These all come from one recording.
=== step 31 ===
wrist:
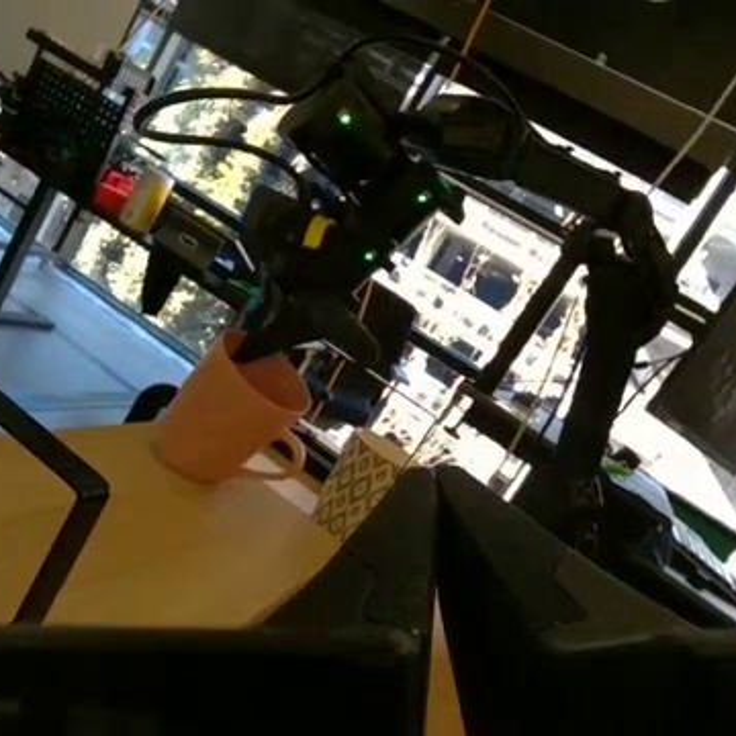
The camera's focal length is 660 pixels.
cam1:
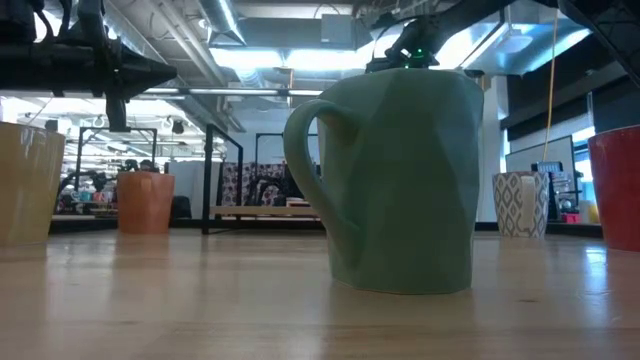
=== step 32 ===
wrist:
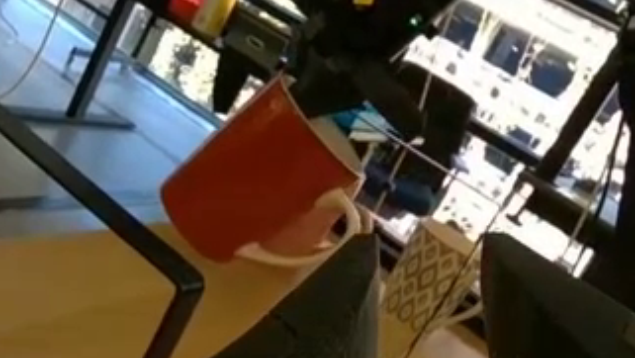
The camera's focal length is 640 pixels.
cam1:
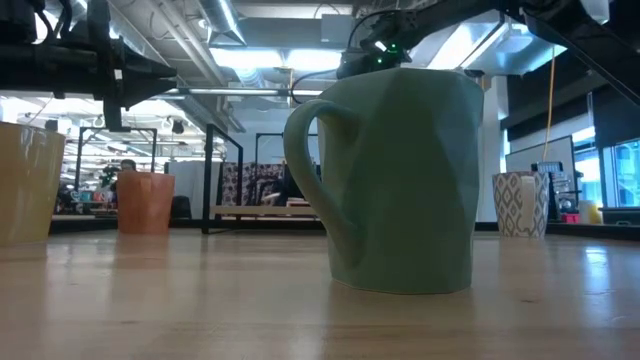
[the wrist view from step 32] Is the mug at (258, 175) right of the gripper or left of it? left
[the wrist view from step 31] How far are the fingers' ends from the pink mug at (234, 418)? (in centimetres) about 41.5 cm
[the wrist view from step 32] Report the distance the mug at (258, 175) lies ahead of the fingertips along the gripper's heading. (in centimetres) about 30.4 cm
